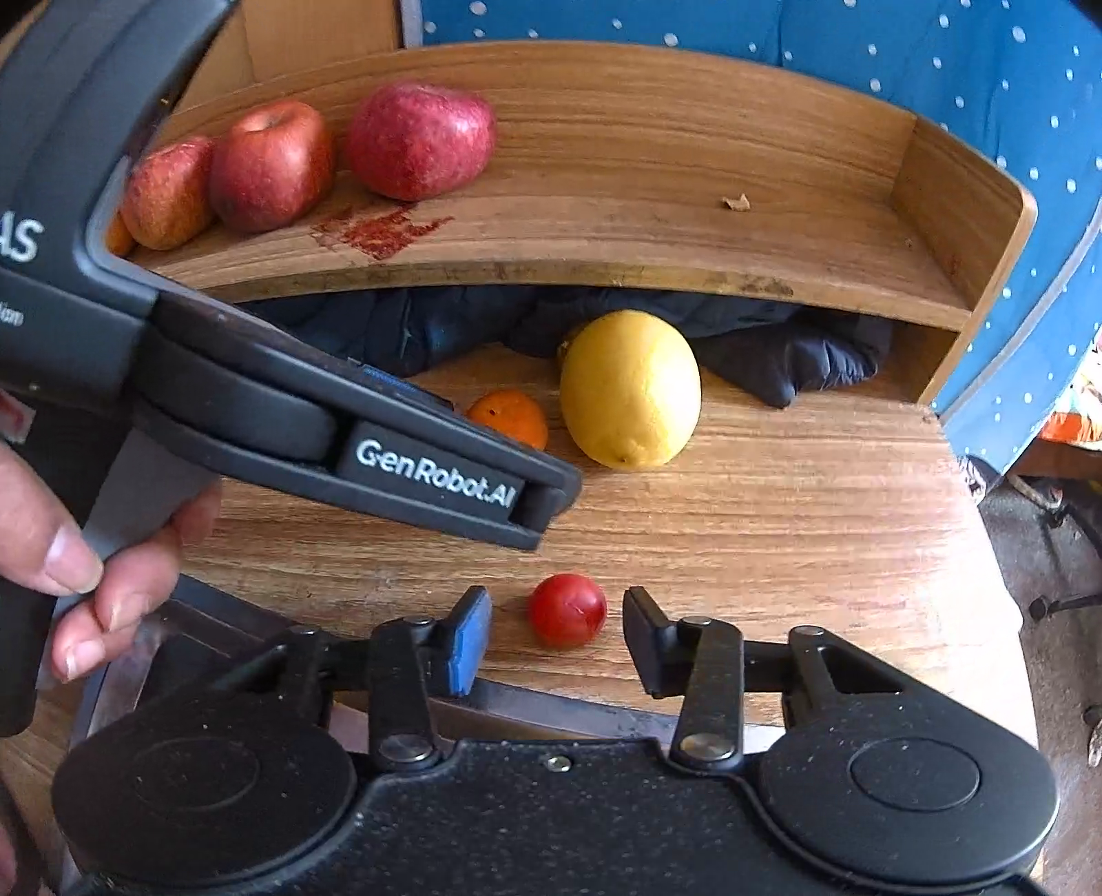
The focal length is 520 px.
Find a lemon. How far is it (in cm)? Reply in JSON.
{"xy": [629, 389], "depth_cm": 17.5}
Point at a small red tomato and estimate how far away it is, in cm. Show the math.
Location: (567, 609)
Edge pixels: (527, 612), (607, 612)
Span in pixels = 607 - 527 = 80 px
True span: about 2.6 cm
Depth = focal length * true span / span in pixels = 520 * 2.6 / 80 = 16.9 cm
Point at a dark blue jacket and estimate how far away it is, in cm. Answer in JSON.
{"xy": [791, 344], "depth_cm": 21.5}
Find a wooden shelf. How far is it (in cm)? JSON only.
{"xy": [689, 228], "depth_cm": 19.8}
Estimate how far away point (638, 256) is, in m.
0.185
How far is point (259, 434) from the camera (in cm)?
6.4
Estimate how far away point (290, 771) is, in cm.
4.7
